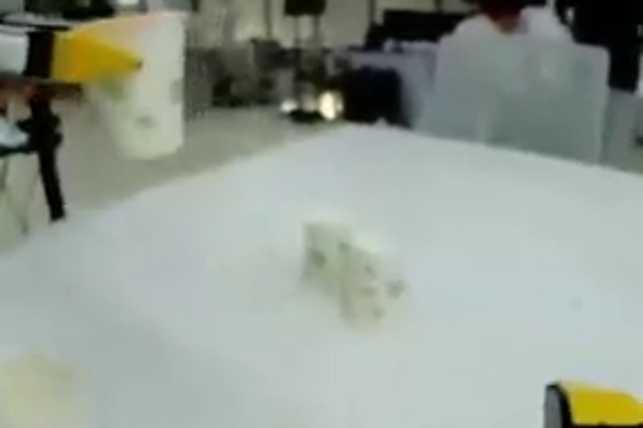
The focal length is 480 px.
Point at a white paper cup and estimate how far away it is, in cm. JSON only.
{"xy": [143, 107], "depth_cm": 26.5}
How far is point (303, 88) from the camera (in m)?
5.984
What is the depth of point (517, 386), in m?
0.328
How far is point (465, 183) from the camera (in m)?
0.804
